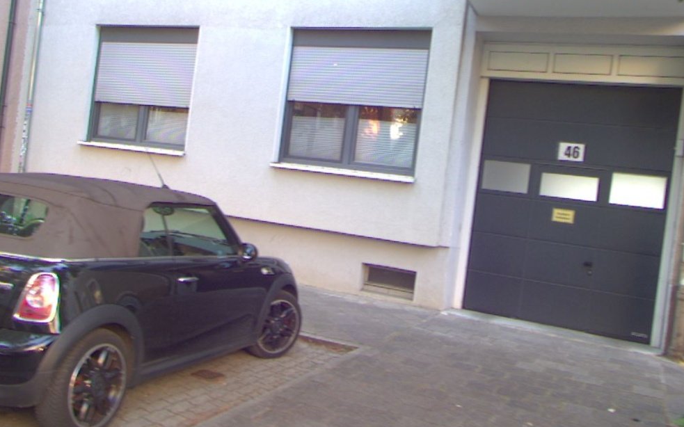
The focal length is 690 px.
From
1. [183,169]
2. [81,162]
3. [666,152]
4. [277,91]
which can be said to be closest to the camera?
[666,152]

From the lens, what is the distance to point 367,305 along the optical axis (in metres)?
8.80

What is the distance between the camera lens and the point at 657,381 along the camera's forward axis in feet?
21.7

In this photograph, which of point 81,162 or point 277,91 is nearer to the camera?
point 277,91

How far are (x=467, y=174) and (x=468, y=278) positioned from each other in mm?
1364

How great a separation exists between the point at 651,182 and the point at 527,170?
151 cm

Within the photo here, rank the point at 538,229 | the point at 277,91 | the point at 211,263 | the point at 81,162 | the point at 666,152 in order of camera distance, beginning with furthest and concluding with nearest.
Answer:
the point at 81,162 > the point at 277,91 > the point at 538,229 > the point at 666,152 > the point at 211,263

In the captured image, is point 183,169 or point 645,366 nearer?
point 645,366

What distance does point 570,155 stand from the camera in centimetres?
885

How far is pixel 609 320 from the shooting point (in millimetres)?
8591

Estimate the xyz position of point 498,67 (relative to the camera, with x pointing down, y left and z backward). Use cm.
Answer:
(-186, -207, -912)

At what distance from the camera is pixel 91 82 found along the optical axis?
1137cm

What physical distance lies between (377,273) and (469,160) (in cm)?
191

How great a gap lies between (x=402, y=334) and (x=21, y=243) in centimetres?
454

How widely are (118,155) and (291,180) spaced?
127 inches

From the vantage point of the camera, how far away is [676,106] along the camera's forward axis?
27.5ft

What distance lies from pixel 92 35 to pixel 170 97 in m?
1.93

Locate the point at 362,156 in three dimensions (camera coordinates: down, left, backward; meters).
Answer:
(-0.75, -0.28, -9.50)

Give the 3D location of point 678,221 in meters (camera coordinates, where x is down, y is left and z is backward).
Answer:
(0.09, -3.91, -8.06)

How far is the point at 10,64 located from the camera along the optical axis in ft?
39.5

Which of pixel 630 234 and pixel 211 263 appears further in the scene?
pixel 630 234

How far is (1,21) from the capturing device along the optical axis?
12.2m

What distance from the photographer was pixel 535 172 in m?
9.03
